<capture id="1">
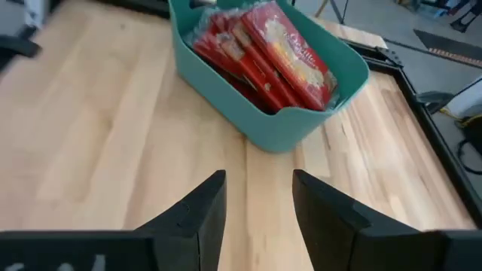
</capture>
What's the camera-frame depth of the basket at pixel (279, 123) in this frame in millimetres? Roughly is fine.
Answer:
~294 mm
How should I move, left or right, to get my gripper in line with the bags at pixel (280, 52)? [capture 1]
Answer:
right
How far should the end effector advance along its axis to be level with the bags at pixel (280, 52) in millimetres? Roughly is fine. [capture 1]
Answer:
~232 mm
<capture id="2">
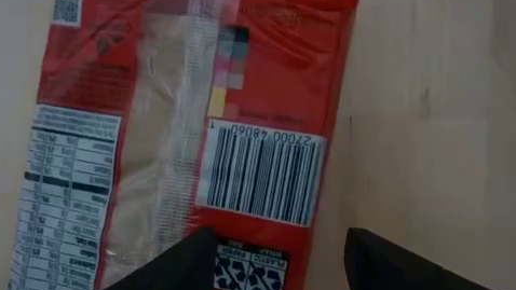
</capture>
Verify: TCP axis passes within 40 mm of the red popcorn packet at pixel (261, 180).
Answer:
yes
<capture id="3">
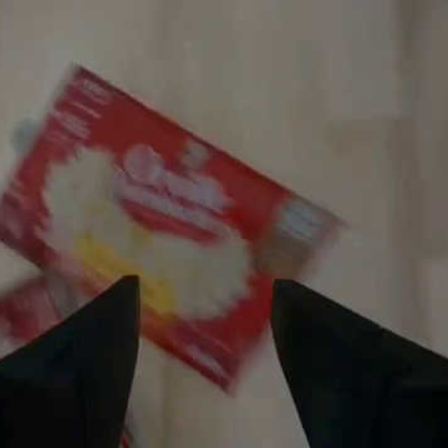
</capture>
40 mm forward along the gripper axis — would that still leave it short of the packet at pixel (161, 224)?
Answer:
yes
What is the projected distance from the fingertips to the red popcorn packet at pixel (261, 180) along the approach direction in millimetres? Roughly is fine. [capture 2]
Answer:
~6 mm
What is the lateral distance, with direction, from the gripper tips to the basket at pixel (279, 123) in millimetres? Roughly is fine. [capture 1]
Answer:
37 mm to the right
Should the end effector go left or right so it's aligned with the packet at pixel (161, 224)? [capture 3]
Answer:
left
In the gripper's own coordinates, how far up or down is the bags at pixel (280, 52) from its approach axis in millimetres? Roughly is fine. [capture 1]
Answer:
49 mm up
